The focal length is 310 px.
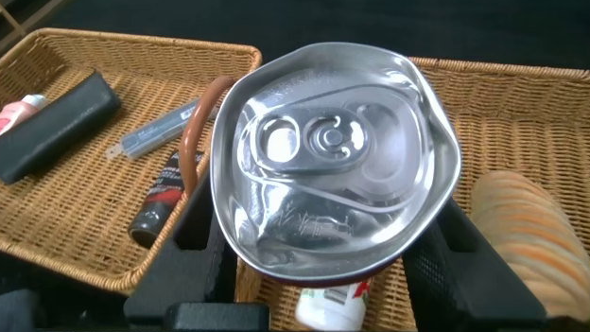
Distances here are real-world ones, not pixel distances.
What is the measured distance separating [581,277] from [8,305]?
17.35 inches

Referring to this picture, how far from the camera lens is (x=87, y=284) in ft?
1.020

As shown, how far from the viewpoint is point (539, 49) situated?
1.305ft

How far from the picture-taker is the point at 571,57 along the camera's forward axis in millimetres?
384

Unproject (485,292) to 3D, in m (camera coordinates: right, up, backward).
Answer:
(0.050, -0.033, -0.080)

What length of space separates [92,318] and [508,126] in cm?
47.6

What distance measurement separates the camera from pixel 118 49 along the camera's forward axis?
1.433ft

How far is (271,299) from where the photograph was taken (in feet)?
0.890

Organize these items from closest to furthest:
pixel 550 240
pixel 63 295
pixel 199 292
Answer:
pixel 199 292 < pixel 550 240 < pixel 63 295

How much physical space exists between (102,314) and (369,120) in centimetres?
32.7

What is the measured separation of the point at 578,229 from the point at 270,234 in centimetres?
32.3

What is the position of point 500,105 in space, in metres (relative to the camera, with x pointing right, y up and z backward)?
(0.229, 0.067, -0.341)

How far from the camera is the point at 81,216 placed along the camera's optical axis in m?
0.350

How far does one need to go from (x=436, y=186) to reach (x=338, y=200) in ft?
0.091

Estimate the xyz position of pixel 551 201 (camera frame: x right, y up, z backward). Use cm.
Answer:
(19.7, -2.8, -23.5)

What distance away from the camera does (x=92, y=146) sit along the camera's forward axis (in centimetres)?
40.4

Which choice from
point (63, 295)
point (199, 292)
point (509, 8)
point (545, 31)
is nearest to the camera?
point (199, 292)

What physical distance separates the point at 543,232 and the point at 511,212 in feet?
0.076

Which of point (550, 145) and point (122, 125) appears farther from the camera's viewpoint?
point (122, 125)

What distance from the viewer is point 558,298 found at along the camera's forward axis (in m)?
0.181

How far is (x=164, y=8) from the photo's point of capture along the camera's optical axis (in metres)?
0.557

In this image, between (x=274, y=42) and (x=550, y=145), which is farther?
(x=274, y=42)

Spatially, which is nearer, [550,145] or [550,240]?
[550,240]
